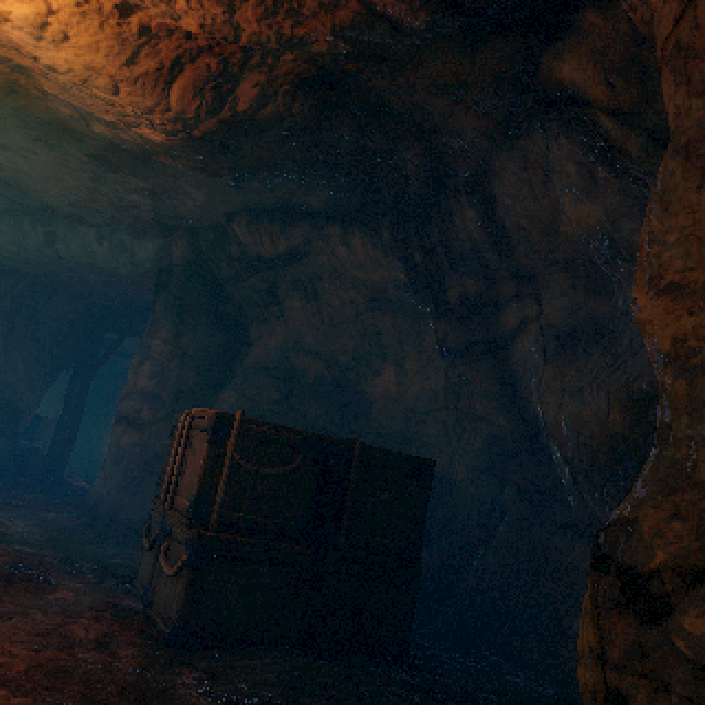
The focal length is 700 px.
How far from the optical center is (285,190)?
9831mm

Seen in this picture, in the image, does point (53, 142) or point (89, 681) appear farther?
point (53, 142)

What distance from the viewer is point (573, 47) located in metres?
5.49

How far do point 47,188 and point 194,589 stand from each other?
9133 mm

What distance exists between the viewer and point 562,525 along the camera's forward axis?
828 centimetres

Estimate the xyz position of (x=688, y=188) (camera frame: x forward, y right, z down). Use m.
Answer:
(2.83, 1.36, -0.68)

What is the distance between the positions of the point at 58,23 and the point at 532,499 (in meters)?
7.31

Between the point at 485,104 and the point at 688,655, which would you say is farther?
the point at 485,104

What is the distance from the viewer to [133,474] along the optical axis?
39.8 ft

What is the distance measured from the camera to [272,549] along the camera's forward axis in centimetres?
567

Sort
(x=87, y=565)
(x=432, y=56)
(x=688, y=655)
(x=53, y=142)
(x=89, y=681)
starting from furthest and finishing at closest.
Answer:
(x=53, y=142) → (x=87, y=565) → (x=432, y=56) → (x=89, y=681) → (x=688, y=655)

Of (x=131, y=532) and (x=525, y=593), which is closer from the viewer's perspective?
(x=525, y=593)

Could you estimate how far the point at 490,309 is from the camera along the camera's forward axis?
370 inches

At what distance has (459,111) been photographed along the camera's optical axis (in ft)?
23.0

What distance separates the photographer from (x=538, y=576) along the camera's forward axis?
7773mm

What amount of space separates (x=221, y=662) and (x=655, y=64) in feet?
16.9

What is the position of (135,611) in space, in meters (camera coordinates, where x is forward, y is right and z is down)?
(6.09, -1.80, 2.11)

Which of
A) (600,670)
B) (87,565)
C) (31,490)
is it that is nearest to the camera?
(600,670)

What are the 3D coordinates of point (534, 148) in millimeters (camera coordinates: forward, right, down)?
(7221, 1902, -2157)

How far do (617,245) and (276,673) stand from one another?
474 cm

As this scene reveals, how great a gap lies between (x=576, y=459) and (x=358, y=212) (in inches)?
188

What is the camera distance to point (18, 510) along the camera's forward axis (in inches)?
436

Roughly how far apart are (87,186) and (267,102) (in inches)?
227
